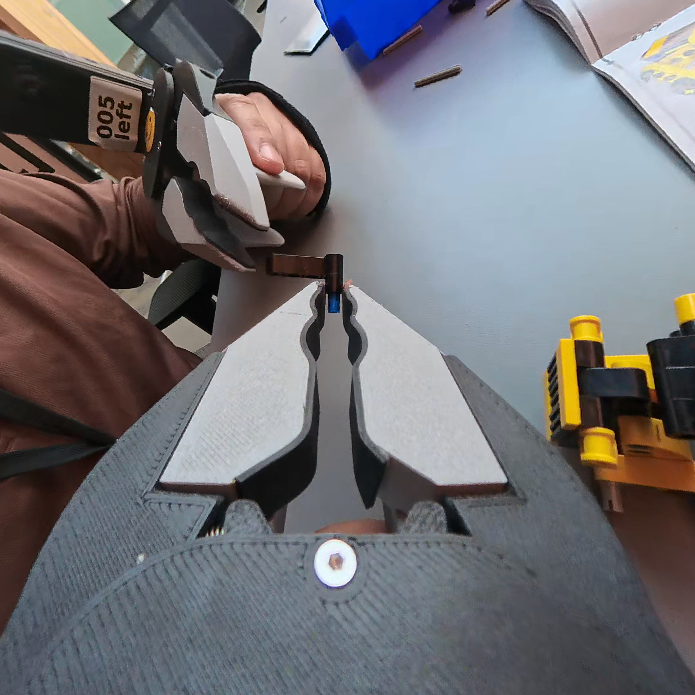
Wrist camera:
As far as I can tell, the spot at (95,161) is 83.6 cm from the camera.
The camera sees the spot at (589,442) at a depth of 9.4 cm.
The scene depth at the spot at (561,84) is 19.3 cm.
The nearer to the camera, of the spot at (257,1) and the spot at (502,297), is the spot at (502,297).
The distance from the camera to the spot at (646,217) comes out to 14.3 cm.
